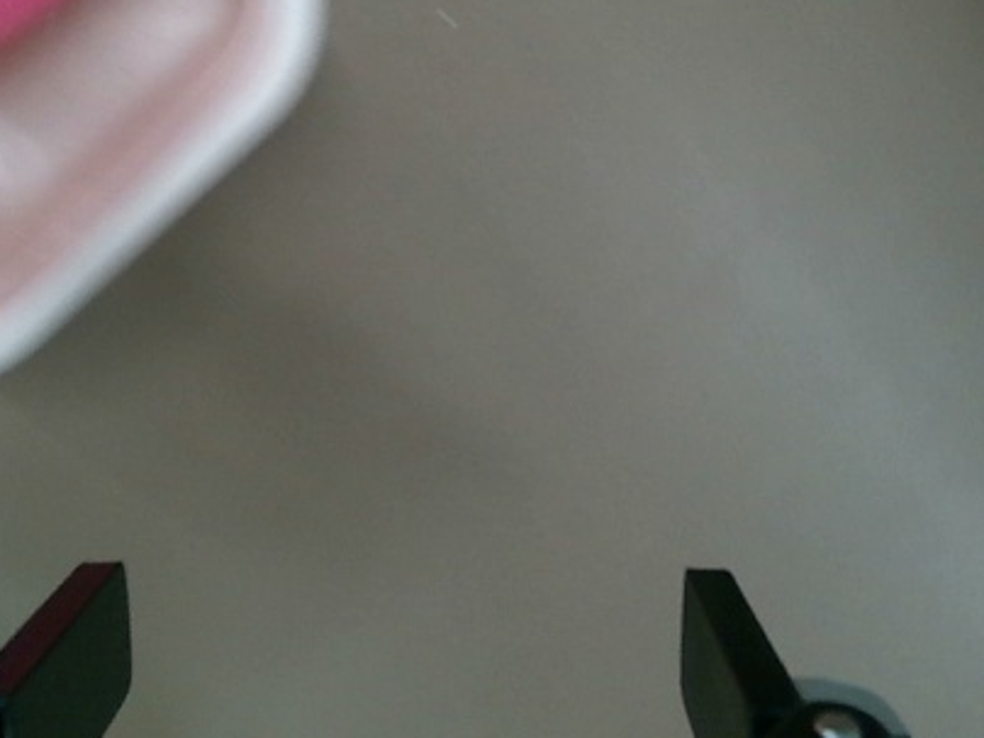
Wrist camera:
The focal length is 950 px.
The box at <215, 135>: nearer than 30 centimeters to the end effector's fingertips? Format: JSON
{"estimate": true}
